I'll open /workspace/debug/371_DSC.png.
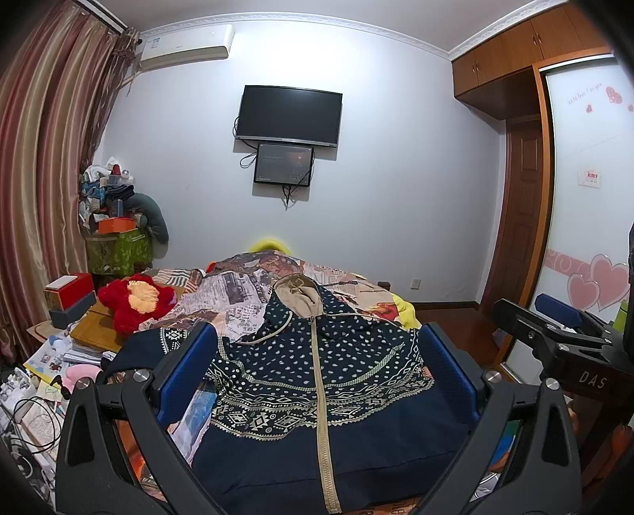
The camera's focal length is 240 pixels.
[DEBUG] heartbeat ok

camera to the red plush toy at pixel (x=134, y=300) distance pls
roughly 59.9 cm
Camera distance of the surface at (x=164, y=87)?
roughly 136.7 cm
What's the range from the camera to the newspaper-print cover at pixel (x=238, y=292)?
roughly 84.6 cm
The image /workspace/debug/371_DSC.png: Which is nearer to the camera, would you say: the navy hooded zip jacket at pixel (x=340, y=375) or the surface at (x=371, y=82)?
the navy hooded zip jacket at pixel (x=340, y=375)
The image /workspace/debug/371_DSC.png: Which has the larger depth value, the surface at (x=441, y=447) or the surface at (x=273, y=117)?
the surface at (x=273, y=117)
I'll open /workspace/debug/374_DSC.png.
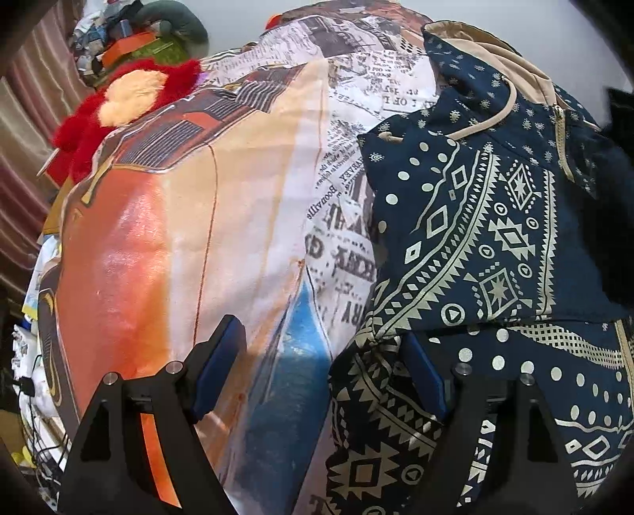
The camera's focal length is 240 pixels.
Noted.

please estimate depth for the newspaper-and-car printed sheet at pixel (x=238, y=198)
roughly 13.2 cm
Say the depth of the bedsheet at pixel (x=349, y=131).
roughly 20.0 cm
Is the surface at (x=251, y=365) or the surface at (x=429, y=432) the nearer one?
the surface at (x=429, y=432)
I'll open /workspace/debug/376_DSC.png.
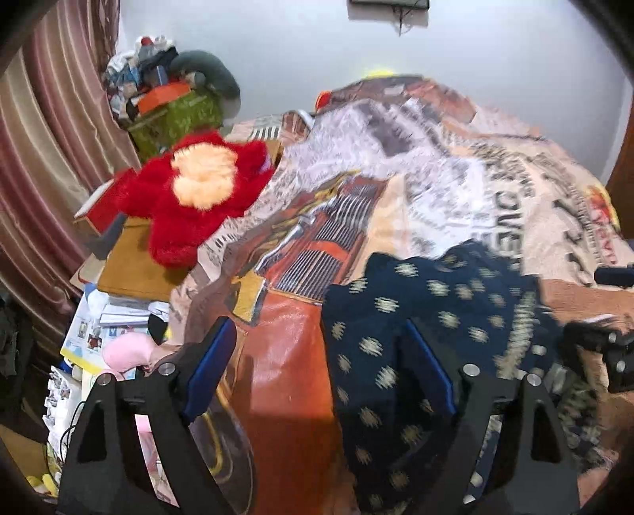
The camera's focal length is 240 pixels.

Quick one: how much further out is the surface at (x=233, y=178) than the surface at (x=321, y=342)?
roughly 19.7 cm
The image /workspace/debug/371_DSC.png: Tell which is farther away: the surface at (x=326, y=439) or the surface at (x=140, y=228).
the surface at (x=140, y=228)
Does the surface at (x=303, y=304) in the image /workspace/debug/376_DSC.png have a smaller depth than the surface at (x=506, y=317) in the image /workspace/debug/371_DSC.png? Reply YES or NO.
NO
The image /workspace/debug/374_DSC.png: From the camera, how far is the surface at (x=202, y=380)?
roughly 6.8 cm
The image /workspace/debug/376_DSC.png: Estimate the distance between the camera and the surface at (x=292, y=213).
roughly 25.2 cm
